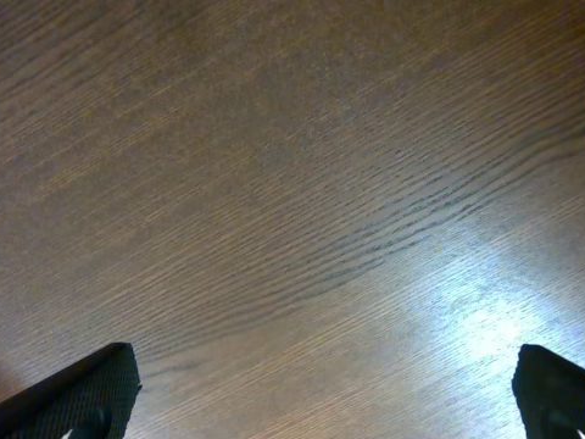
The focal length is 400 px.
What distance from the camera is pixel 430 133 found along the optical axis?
0.218 meters

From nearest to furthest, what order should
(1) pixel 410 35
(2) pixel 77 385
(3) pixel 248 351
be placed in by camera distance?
(2) pixel 77 385
(1) pixel 410 35
(3) pixel 248 351

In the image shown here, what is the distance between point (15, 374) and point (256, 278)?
0.538ft

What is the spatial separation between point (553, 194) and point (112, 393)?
25.1 cm

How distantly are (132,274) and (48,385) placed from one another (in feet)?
0.573

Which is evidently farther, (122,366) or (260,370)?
(260,370)

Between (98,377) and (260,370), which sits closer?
(98,377)

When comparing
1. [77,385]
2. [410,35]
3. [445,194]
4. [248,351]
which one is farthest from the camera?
[248,351]

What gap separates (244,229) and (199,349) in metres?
0.086

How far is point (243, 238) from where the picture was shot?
0.235 metres

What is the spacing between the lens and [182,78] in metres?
0.208

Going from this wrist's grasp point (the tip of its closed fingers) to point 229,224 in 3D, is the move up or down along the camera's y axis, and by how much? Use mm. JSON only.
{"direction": "up", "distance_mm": 31}

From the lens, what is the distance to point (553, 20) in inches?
7.92

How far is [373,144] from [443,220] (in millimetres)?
64

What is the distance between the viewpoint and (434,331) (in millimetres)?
257

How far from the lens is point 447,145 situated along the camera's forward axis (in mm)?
220

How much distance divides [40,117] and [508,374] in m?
0.332

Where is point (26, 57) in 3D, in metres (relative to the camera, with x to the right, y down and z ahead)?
(-0.131, -0.080, 0.204)

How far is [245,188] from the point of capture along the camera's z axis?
0.226 m

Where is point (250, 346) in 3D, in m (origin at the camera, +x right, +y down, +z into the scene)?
(-0.026, 0.082, 0.258)

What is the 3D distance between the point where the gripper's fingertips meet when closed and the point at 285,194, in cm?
14.2

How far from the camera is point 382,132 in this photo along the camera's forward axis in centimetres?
21.8

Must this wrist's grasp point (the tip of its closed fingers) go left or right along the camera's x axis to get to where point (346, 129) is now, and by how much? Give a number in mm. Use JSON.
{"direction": "right", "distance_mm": 23}

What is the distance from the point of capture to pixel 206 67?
0.207 m

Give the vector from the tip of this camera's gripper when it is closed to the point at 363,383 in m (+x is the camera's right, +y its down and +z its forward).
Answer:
(0.042, 0.078, 0.173)

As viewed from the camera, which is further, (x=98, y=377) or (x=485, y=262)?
(x=485, y=262)

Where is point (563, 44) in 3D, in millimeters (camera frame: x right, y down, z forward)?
(149, -96, 205)
